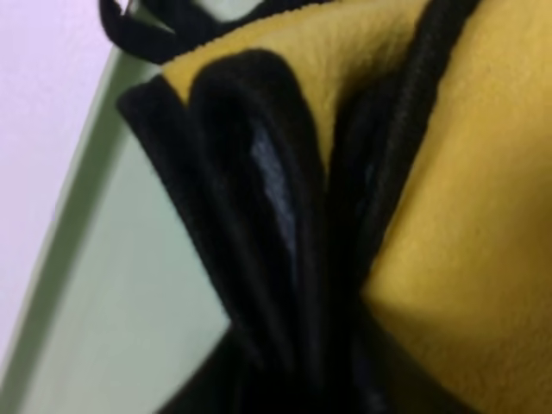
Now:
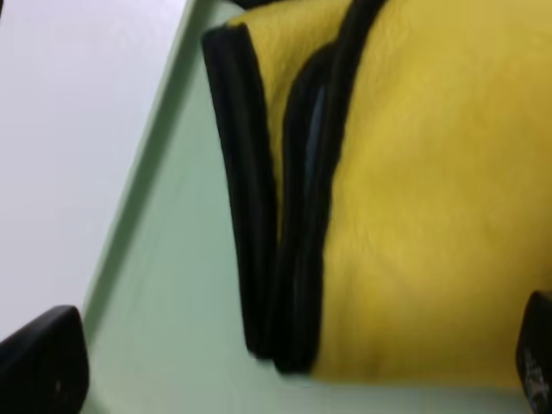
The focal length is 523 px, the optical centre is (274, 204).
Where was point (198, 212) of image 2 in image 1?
[139, 272]
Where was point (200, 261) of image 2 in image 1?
[138, 332]
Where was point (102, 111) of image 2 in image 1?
[25, 140]
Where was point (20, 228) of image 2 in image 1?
out of view
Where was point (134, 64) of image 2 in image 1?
[67, 84]
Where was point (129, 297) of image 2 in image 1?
[50, 366]
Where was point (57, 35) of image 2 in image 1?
out of view
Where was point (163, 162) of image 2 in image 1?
[97, 209]
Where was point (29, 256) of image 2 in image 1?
out of view
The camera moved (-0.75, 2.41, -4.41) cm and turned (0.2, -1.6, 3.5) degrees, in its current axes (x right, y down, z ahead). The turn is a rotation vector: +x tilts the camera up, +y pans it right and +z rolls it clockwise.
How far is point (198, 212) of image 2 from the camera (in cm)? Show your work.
In image 1: (139, 272)
Lens distortion: small
With the camera's turn undone = (139, 272) rotated by (-0.2, 1.6, -3.5) degrees = (159, 281)
Parallax in y = 281 - 212 = 69 px
Pixels from centre = 281 - 204 = 77 px
Depth = (focal length * move down - pixels from centre * move ahead) / parallax = (523 * 2.41 - 77 * (-4.41)) / 69 = (1260.43 - (-339.57)) / 69 = 1600 / 69 = 23.2 cm
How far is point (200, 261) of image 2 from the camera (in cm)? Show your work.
In image 1: (138, 332)
Lens distortion: small
With the camera's turn undone = (138, 332) rotated by (-0.2, 1.6, -3.5) degrees = (161, 341)
Parallax in y = 341 - 261 = 80 px
Pixels from centre = 341 - 204 = 137 px
Depth = (focal length * move down - pixels from centre * move ahead) / parallax = (523 * 2.41 - 137 * (-4.41)) / 80 = (1260.43 - (-604.17)) / 80 = 1864.6 / 80 = 23.3 cm
